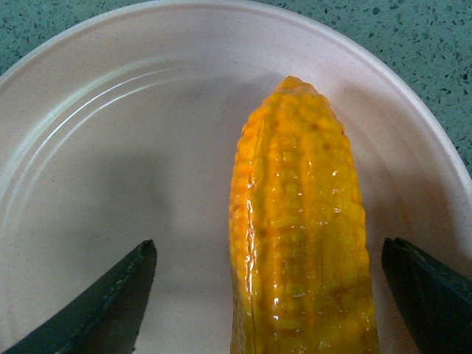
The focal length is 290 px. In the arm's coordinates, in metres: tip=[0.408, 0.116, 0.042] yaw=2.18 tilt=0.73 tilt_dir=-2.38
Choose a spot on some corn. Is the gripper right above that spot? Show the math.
Corn: pixel (299, 221)
Going straight down, the gripper lands at: (259, 246)
Error right in the image ≈ 0.012 m
Error up in the image ≈ 0.007 m
Image right, in the arm's axes = (cos(yaw), sin(yaw)) = (cos(2.18), sin(2.18)) = (-0.572, 0.820)
Image up, in the arm's axes = (-sin(yaw), cos(yaw)) = (-0.820, -0.572)
Move = error right · image right + error up · image up = 0.012 · (-0.572, 0.820) + 0.007 · (-0.820, -0.572) = (-0.013, 0.006) m
Target = tip + move = (0.408, 0.116) + (-0.013, 0.006) = (0.395, 0.122) m
Length of the move = √((-0.013)² + 0.006²) = 0.014 m
Lined up (within 0.02 m)? 0.014 < 0.02, so yes
